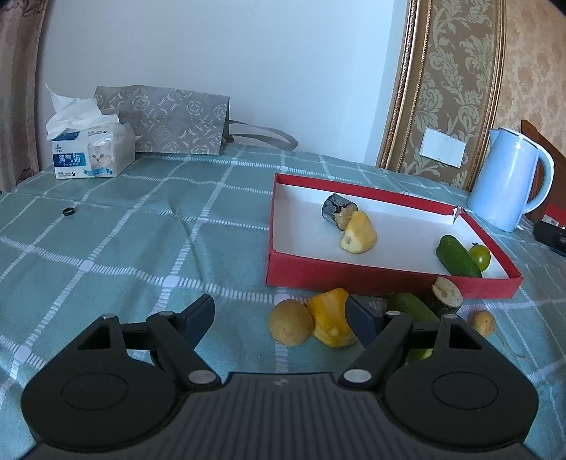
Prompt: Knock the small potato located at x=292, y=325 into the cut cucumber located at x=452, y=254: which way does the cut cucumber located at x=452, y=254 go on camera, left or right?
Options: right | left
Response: right

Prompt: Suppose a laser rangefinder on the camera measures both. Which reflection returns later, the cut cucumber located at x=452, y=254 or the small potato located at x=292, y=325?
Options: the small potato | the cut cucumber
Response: the cut cucumber

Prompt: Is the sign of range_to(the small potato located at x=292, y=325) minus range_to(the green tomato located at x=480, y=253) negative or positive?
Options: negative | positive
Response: negative

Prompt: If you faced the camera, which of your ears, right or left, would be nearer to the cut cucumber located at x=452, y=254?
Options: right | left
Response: left

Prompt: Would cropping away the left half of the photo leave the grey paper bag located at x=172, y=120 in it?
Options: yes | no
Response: no

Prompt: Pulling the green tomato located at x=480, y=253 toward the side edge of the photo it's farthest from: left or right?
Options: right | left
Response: left

